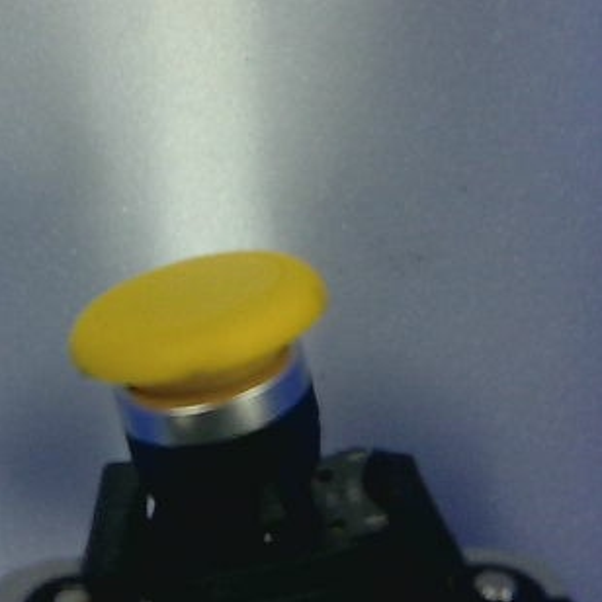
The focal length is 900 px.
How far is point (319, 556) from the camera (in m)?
0.131
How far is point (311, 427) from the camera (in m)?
0.143
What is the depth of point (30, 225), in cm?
18.5
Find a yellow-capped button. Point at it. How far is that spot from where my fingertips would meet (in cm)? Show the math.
Where the fingertips would meet: at (258, 519), depth ≈ 16.0 cm
Yellow-capped button: at (192, 327), depth ≈ 14.0 cm
Forward = object depth - fingertip depth = 14.0 - 16.0 = -2.0 cm
Right of the fingertips ≈ -1.2 cm
Down from the fingertips ≈ -3.7 cm
Total distance = √(forward² + right² + down²) = √((-2.0)² + (-1.2)² + (-3.7)²) = 4.4 cm
